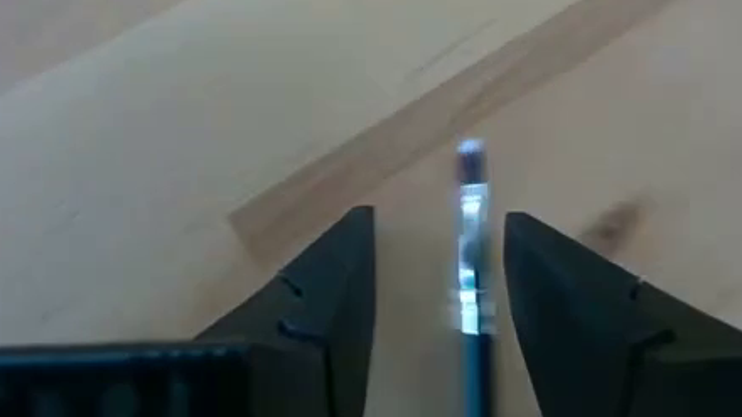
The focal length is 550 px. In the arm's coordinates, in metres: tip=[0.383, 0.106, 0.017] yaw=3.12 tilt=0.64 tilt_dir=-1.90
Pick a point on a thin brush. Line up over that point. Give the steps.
Thin brush: pixel (469, 272)
Where the gripper would land: (440, 235)
Gap right in the image ≈ 0.006 m
Gap up in the image ≈ -0.008 m
Image right, in the arm's axes = (cos(yaw), sin(yaw)) = (cos(3.12), sin(3.12)) = (-1.000, 0.022)
Image up, in the arm's axes = (-sin(yaw), cos(yaw)) = (-0.022, -1.000)
Move = gap right * image right + gap up * image up = 0.006 * (-1.000, 0.022) + (-0.008) * (-0.022, -1.000) = (-0.006, 0.008) m
Target = tip + move = (0.383, 0.106) + (-0.006, 0.008) = (0.377, 0.114) m
Distance to move = sqrt((-0.006)^2 + 0.008^2) = 0.010 m
Lined up before the move (within 0.02 m)? 0.010 < 0.02, so yes
